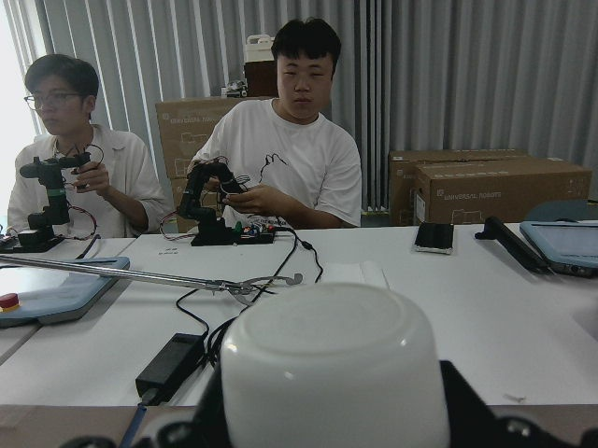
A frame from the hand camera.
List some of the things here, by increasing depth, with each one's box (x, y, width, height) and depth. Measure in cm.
1. black power adapter: [135, 333, 70, 72]; 59.3 cm
2. red emergency stop button: [0, 293, 20, 20]; 72.2 cm
3. blue-grey plastic device: [0, 257, 130, 71]; 76.4 cm
4. blue-grey plastic device: [520, 221, 78, 56]; 84.0 cm
5. eyeglasses: [23, 92, 60, 19]; 132.1 cm
6. brown cardboard box: [415, 158, 176, 66]; 248.2 cm
7. brown cardboard box: [156, 97, 92, 82]; 273.6 cm
8. brown cardboard box: [389, 149, 140, 77]; 291.5 cm

